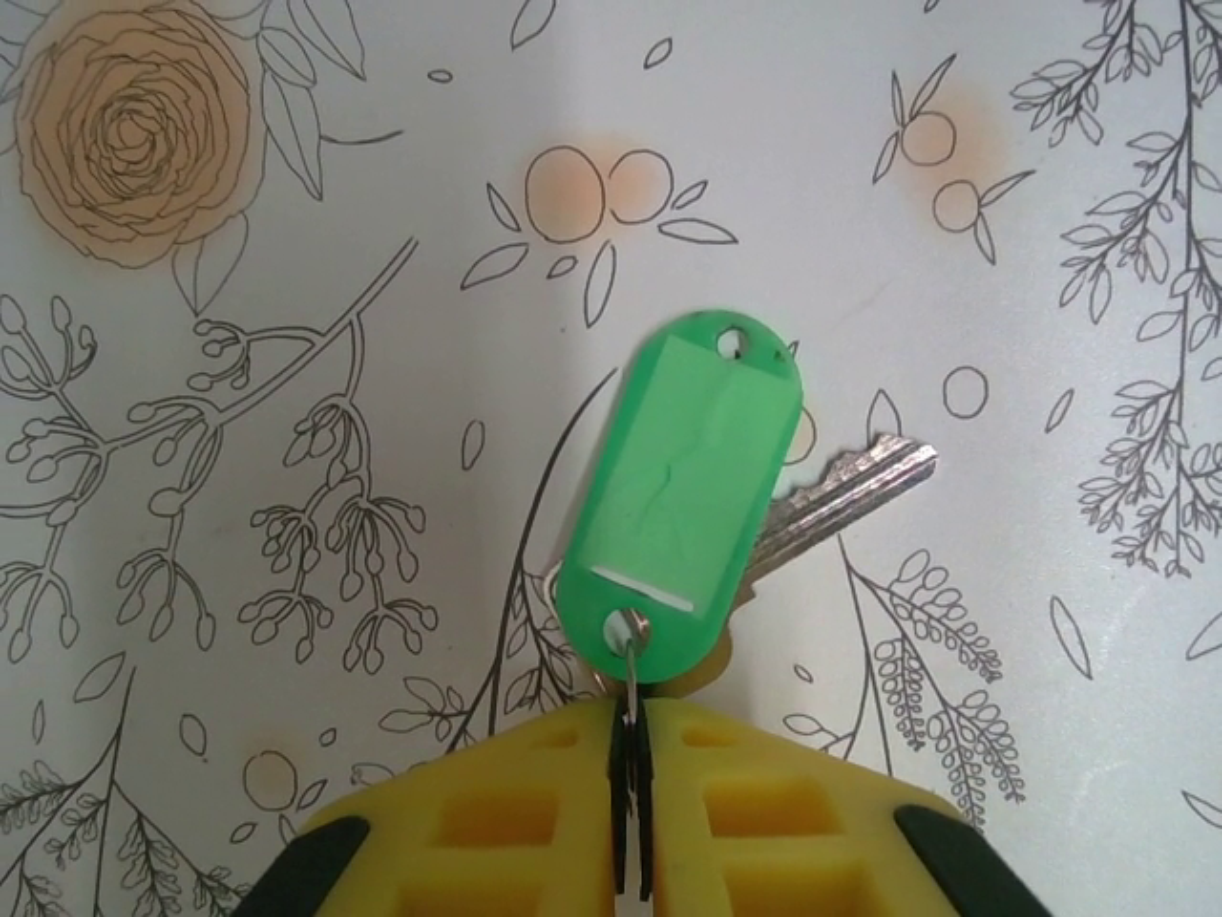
Before I do anything, I need to know how wide the green-tagged key at x=688, y=488 is.
=> The green-tagged key at x=688, y=488 measures 2.2 centimetres across.
Sanity check: how long is the green-tagged key at x=688, y=488 really?
=> At full length, the green-tagged key at x=688, y=488 measures close to 5.0 centimetres.
the depth at the green-tagged key at x=688, y=488?
=> From the viewpoint of this photo, the green-tagged key at x=688, y=488 is 9.4 centimetres away.
